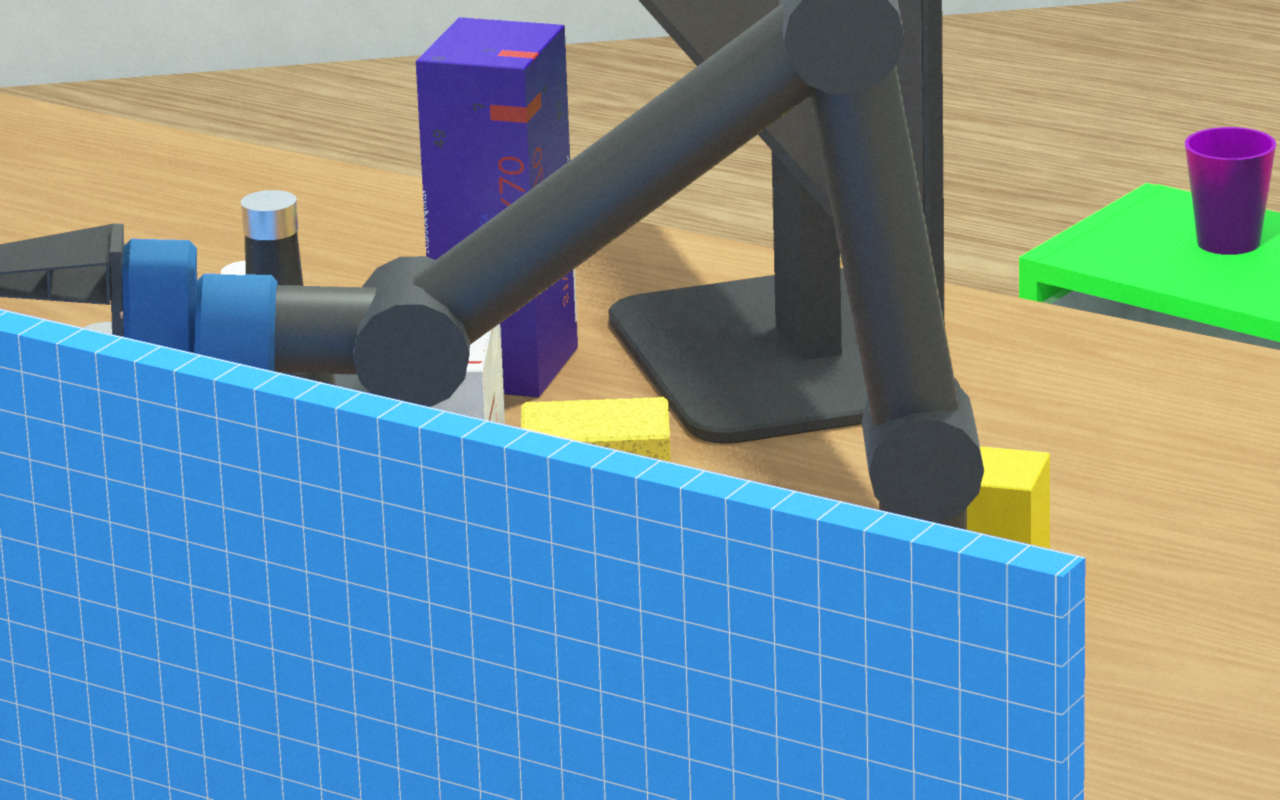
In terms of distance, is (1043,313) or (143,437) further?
(1043,313)

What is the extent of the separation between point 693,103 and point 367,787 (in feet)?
1.391

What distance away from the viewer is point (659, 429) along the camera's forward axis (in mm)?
2818

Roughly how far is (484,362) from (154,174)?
594 millimetres

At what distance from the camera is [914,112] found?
2629mm

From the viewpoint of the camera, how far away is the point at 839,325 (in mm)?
2946

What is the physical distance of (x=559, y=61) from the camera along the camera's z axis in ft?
9.553

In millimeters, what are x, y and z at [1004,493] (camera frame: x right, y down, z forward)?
(197, 51, 2622)

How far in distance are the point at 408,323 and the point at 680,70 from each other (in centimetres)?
323.4

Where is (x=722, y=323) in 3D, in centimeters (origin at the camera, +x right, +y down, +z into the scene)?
(5.1, -4.7, 300.4)

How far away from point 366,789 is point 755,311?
0.890m

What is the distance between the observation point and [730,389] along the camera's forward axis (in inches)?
114.65

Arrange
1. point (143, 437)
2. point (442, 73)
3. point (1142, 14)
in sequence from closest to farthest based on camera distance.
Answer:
point (143, 437) < point (442, 73) < point (1142, 14)

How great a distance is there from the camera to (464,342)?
245.2 centimetres

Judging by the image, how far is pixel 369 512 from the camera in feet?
6.955

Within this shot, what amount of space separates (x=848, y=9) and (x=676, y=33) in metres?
0.717

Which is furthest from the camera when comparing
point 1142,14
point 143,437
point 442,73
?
point 1142,14

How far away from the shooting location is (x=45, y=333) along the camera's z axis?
2.195 m

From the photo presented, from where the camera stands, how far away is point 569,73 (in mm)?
5662

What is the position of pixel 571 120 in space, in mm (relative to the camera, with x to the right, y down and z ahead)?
(-78, -318, 5520)

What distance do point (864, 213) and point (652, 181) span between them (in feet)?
0.353

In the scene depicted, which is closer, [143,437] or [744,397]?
[143,437]
